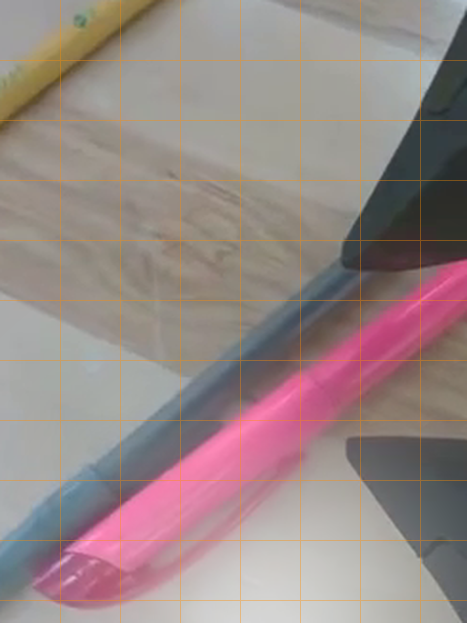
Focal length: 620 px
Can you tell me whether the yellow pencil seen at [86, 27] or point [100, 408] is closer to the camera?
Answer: Point [100, 408]
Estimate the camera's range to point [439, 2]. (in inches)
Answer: 6.0 in
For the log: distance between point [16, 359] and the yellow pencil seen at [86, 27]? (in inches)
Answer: 3.1 in
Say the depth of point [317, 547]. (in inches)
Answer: 4.4 in
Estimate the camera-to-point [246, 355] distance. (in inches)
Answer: 4.9 in
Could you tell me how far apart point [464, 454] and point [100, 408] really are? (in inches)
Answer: 2.9 in
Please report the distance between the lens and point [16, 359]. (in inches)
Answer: 5.2 in
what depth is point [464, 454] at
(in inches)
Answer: 3.2 in
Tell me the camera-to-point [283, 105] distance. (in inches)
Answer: 5.8 in
